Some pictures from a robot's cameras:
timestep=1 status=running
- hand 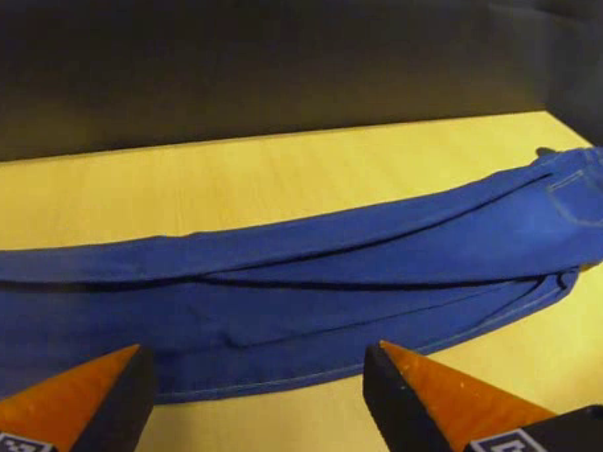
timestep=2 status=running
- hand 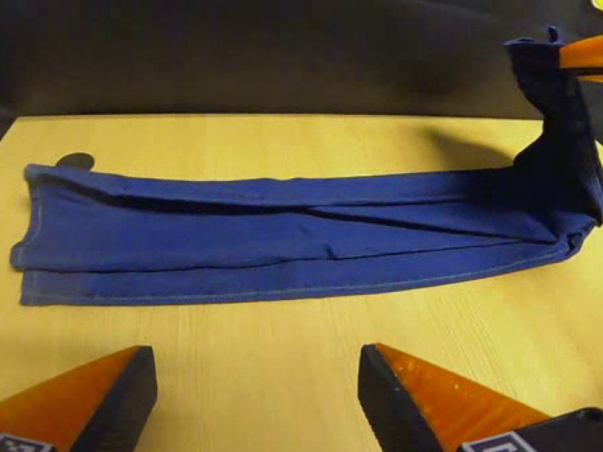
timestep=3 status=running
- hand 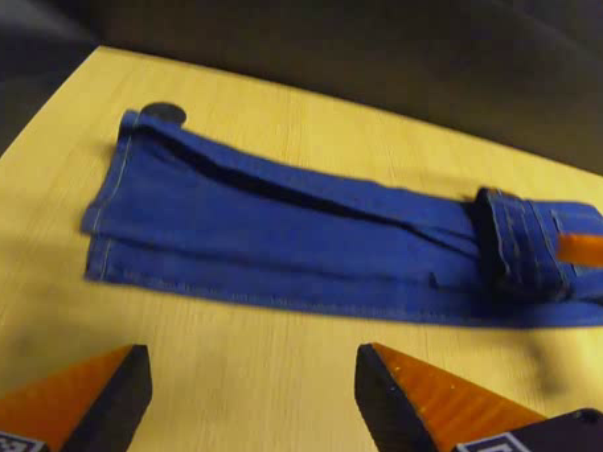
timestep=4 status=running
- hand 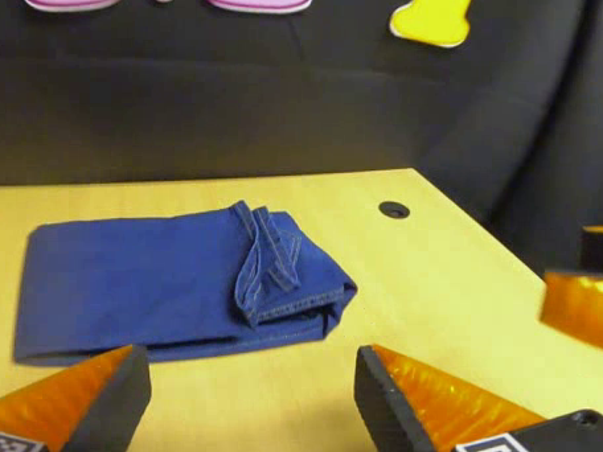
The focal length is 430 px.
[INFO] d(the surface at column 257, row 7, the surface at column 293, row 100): 18.6 centimetres
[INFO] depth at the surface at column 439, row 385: 14.0 centimetres
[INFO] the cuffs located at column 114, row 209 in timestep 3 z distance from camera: 35.9 centimetres
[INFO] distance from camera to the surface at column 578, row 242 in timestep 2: 49.8 centimetres
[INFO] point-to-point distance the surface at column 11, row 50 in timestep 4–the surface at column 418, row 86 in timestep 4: 62.7 centimetres
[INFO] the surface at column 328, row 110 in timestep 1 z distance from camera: 55.6 centimetres
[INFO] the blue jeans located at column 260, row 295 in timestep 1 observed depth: 37.3 centimetres
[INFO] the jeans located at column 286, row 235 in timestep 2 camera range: 46.8 centimetres
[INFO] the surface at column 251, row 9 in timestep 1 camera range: 36.9 centimetres
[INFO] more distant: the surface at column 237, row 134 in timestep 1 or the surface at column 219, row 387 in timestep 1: the surface at column 237, row 134 in timestep 1
